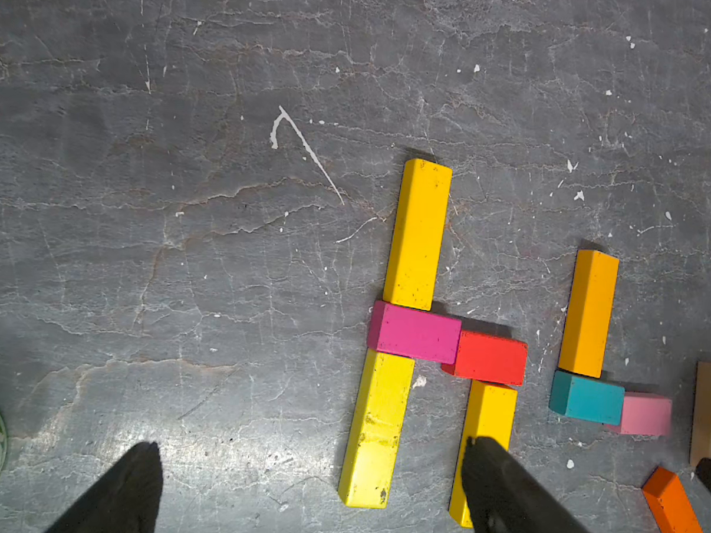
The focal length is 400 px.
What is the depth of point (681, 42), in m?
0.365
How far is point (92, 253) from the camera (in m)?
0.212
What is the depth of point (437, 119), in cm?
28.0
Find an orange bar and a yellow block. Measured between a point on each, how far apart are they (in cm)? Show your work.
Orange bar: pixel (666, 498), depth ≈ 33.2 cm
Yellow block: pixel (595, 269), depth ≈ 30.9 cm
Difference in the image plane ≈ 19.8 cm
Depth difference = 33.2 - 30.9 = 2.3 cm
Straight-line distance = sqrt(difference in the image plane^2 + depth difference^2) = sqrt(19.8^2 + 2.3^2) = 19.9 cm
